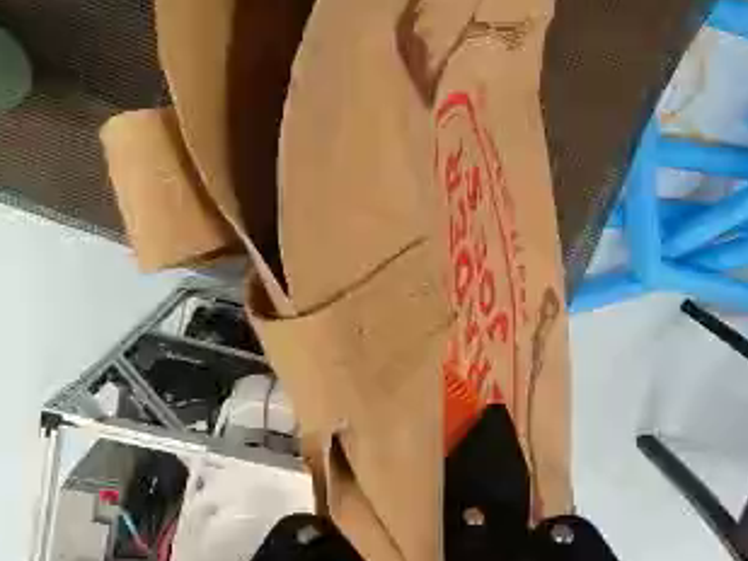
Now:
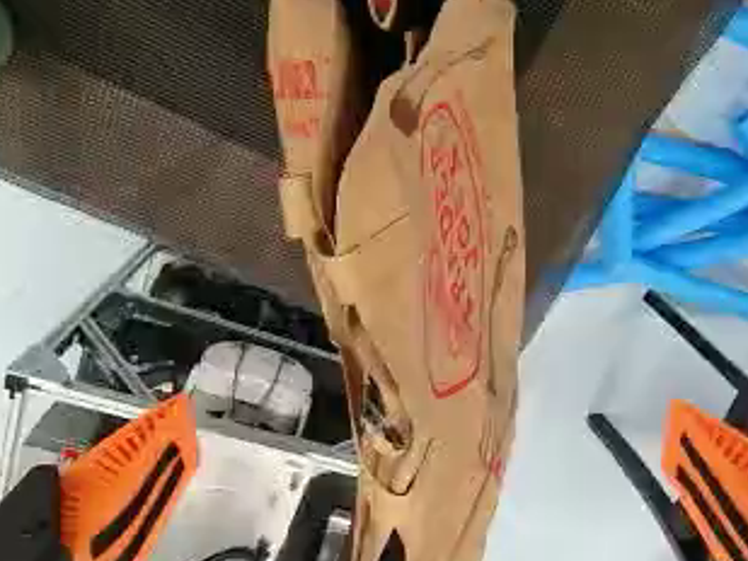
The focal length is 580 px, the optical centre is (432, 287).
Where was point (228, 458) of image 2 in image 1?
[261, 486]
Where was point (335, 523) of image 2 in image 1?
hidden
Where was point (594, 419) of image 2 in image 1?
[644, 441]
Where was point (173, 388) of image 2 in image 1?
[208, 424]
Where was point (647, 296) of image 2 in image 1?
[684, 305]
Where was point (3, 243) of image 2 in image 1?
[45, 300]
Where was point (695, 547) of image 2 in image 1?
out of view
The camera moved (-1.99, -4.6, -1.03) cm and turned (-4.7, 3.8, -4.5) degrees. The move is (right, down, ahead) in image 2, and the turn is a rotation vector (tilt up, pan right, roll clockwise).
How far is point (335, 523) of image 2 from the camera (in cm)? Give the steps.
In image 1: hidden, so can't triangulate
Depth ≈ 80.9 cm
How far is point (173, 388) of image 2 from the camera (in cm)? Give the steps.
In image 1: (208, 424)
Lens distortion: small
Without the rotation = (208, 424) rotated by (4.7, -3.8, 4.5) degrees = (158, 358)
Parallax in y = 358 - 388 = -30 px
Pixels from centre = 358 - 287 = 71 px
Depth = (focal length × move down - pixels from centre × move ahead) / parallax = (580 × (-4.6) - 71 × (-1.03)) / (-30) = (-2668 - (-73.13)) / (-30) = -2594.87 / (-30) = 86.5 cm
